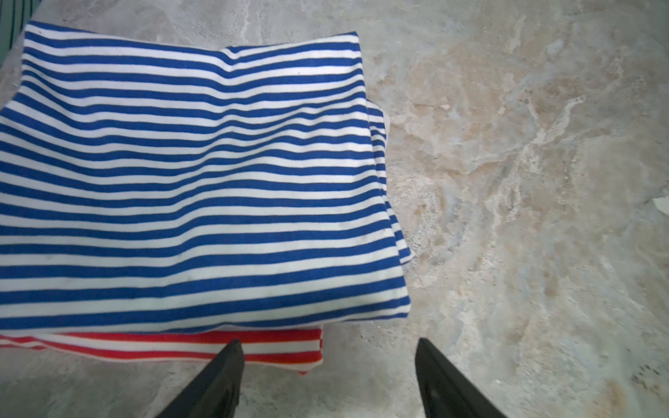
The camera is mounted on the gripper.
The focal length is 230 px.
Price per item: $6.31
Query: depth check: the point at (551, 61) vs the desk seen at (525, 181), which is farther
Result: The point at (551, 61).
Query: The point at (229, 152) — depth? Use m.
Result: 0.154 metres.
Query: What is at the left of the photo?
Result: striped cloths
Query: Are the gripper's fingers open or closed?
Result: open
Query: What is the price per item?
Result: The price per item is $6.31.
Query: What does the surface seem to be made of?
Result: marble or similar stone
